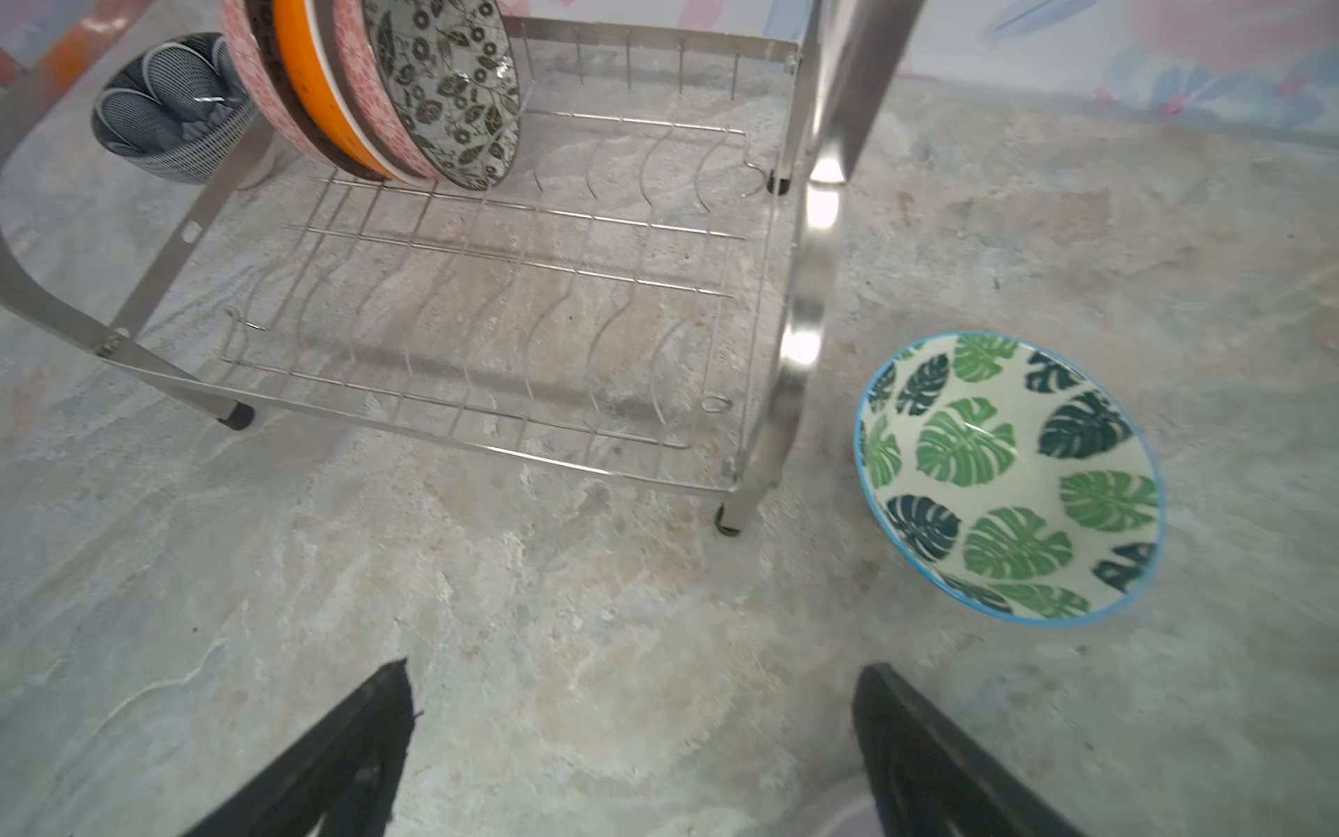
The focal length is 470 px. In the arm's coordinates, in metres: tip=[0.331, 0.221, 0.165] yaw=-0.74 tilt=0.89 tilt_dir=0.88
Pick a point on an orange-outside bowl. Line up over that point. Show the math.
Orange-outside bowl: pixel (332, 126)
Spot straight below the gripper: (647, 658)
Offset right in the picture ≈ -0.150 m
Offset up in the picture ≈ 0.228 m
Picture right, in the arm's axes = (cos(yaw), sin(yaw)) = (cos(-0.74), sin(-0.74)) = (0.738, -0.674)
Picture up, in the arm's axes = (-sin(yaw), cos(yaw)) = (0.674, 0.738)
Move = offset right · picture right + offset up · picture up = -0.150 · (0.738, -0.674) + 0.228 · (0.674, 0.738) = (0.043, 0.269) m
New position = tip + move = (0.331, 0.221) + (0.043, 0.269) = (0.374, 0.490) m
Length of the move = √(0.043² + 0.269²) = 0.272 m
Lined up before the move (within 0.02 m)? 0.272 ≥ 0.02, so no
